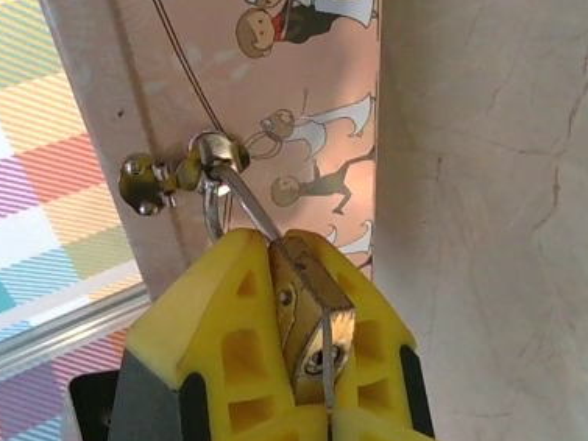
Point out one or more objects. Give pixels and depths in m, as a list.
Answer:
- thin key [326, 371]: 0.128 m
- padlock [303, 285]: 0.126 m

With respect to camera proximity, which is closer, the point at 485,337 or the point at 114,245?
the point at 485,337

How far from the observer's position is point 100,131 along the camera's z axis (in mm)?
162

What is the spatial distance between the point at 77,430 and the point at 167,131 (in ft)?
0.319

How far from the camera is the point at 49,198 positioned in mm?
746

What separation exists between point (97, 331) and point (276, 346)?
0.865 metres

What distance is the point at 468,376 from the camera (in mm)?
257

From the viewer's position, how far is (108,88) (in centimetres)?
15.5

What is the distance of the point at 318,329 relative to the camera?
0.122 metres

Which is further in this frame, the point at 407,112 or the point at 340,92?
the point at 407,112

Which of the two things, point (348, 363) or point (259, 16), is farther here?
point (259, 16)

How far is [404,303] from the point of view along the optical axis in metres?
0.288

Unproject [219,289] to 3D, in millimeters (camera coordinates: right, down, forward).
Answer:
(-15, 14, 129)

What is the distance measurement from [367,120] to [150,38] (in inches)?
2.98

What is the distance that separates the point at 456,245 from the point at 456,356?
0.061 meters

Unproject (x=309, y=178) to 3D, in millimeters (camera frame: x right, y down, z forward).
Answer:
(5, -14, 201)

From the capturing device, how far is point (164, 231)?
0.191 m

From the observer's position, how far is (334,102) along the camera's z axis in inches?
7.32
